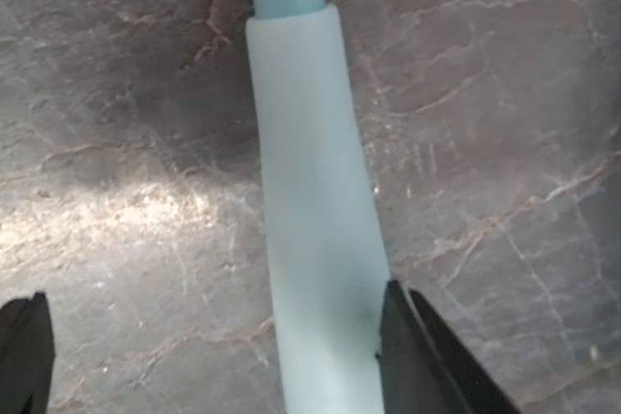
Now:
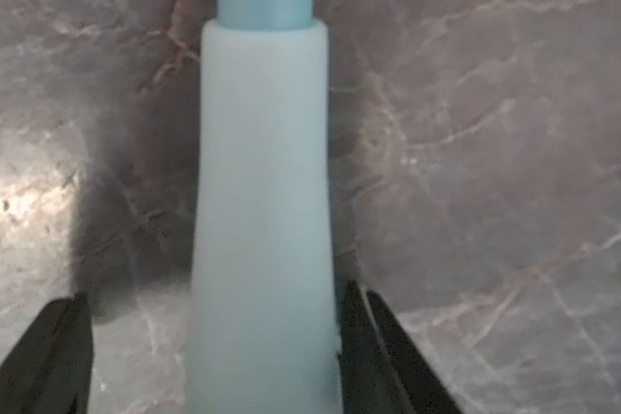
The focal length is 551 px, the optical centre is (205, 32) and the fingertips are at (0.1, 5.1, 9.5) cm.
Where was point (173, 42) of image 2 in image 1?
[211, 29]
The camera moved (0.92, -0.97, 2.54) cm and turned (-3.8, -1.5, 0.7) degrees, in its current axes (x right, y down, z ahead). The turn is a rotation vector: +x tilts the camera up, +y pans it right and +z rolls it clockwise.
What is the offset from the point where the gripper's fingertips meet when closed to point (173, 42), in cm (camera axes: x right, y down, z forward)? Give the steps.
In image 1: (211, 29)
Lens distortion: small
With the camera's turn undone = (211, 29) rotated by (3.8, 1.5, -0.7) degrees = (225, -8)
Shift in x = 225 - 173 = 52 px
Pixels from centre = 225 - 205 = 20 px
Depth = (focal length · move right - pixels from centre · move ahead) / shift = (551 · 0.92 - 20 · 2.54) / 52 = (506.92 - 50.8) / 52 = 456.12 / 52 = 8.8 cm
Right of the camera = (x - centre x) · depth / focal length = (173 - 205) · 8.8 / 551 = -0.5 cm
Down from the camera = (y - centre y) · depth / focal length = (42 - 32) · 8.8 / 551 = 0.2 cm
From the fingertips = (right, down, depth) - fingertips = (-0.5, 0.2, 8.8) - (0.1, 5.1, 9.5) = (-0.6, -4.9, -0.7) cm
Between the fingers? no
